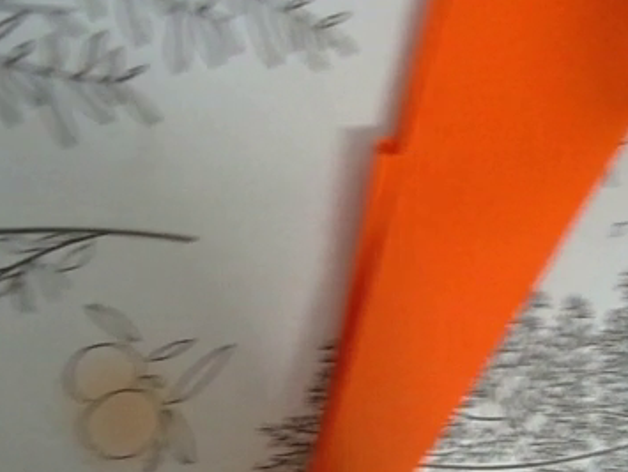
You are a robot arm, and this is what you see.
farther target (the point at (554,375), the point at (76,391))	the point at (554,375)
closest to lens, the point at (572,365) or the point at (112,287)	the point at (112,287)
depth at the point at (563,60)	10.9 centimetres
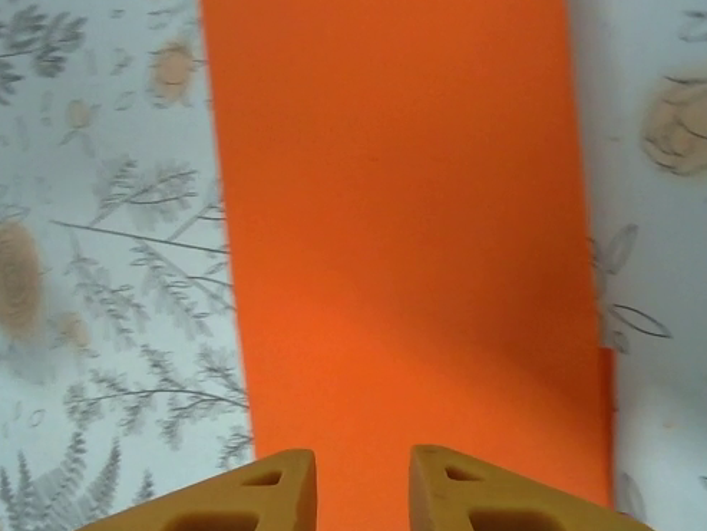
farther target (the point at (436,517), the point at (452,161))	the point at (452,161)
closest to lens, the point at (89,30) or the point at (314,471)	the point at (314,471)
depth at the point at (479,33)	11.9 centimetres
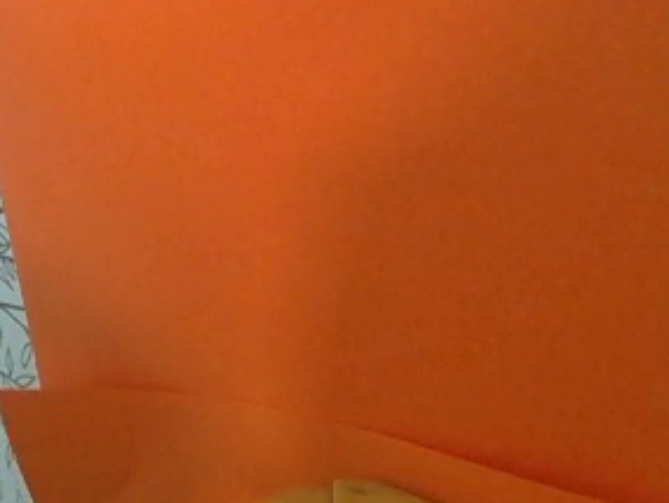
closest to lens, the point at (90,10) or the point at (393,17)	the point at (393,17)
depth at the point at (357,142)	8.2 centimetres
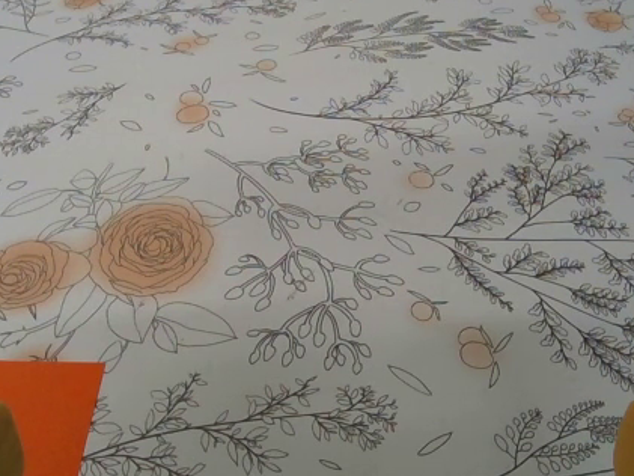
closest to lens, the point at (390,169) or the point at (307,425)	the point at (307,425)
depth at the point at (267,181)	21.5 centimetres
